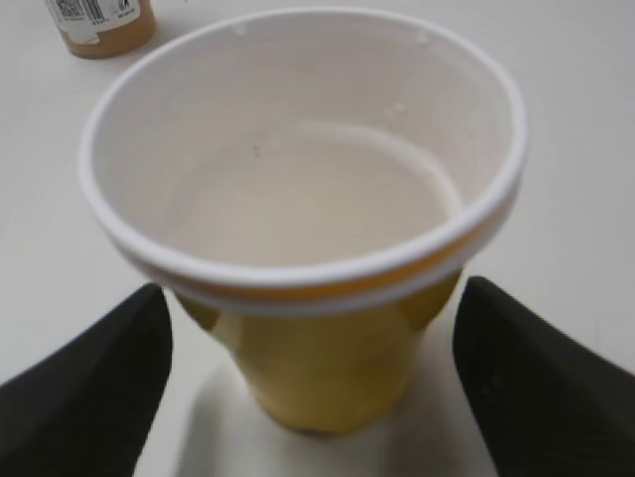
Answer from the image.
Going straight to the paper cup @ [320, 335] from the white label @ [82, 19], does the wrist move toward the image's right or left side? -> Right.
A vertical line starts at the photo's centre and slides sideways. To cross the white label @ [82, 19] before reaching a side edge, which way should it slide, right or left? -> Left.
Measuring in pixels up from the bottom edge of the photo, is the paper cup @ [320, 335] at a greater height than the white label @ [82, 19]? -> No.
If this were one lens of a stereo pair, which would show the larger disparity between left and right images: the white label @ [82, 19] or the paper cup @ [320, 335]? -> The paper cup.
